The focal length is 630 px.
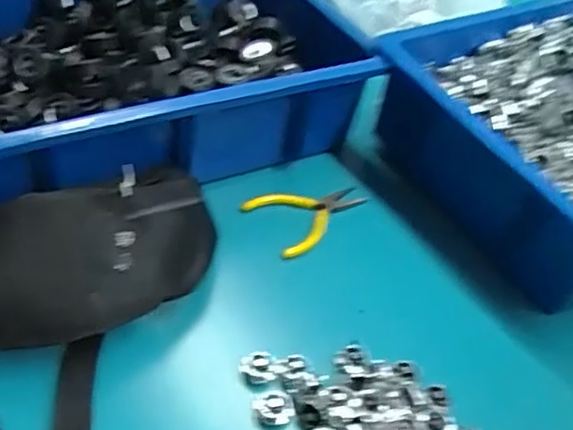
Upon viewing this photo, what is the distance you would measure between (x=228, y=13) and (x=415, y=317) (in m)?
0.448

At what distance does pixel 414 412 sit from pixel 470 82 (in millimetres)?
377

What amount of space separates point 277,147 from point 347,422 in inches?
11.91

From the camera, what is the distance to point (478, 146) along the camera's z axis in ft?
1.987

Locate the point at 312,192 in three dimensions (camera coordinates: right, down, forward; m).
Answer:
(0.025, -0.021, 0.645)

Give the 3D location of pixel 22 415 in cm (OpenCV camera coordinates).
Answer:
(-18.6, 14.1, 41.6)

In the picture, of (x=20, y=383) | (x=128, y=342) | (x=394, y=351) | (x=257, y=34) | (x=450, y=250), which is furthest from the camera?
(x=257, y=34)

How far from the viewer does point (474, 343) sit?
548 mm

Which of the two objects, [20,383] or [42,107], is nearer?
[20,383]

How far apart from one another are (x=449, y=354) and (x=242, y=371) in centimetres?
17.9

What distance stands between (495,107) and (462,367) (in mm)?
284

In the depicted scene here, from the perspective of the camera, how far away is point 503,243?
59.5 centimetres

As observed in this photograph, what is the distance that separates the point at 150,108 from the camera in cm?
52.8

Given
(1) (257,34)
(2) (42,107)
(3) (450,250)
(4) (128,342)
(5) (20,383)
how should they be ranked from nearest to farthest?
(5) (20,383)
(4) (128,342)
(2) (42,107)
(3) (450,250)
(1) (257,34)

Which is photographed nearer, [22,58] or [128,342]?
[128,342]

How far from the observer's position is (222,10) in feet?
2.616

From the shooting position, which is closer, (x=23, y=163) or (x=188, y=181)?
(x=23, y=163)

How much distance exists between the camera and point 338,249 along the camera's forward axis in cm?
59.5

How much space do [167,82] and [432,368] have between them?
14.68 inches

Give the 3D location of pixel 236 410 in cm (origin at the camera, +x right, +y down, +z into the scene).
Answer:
(-3.7, 14.7, 45.9)

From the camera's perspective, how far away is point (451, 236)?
2.120 feet

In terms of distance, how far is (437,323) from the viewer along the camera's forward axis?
21.52 inches

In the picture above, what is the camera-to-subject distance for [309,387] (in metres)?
0.466
